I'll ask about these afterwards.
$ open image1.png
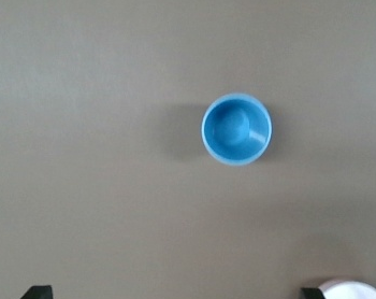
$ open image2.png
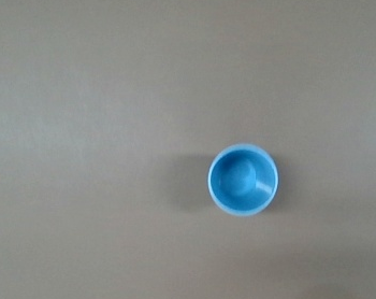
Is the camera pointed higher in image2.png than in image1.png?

Yes

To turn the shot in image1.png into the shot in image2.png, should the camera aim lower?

No

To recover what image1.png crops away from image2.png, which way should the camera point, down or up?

Up

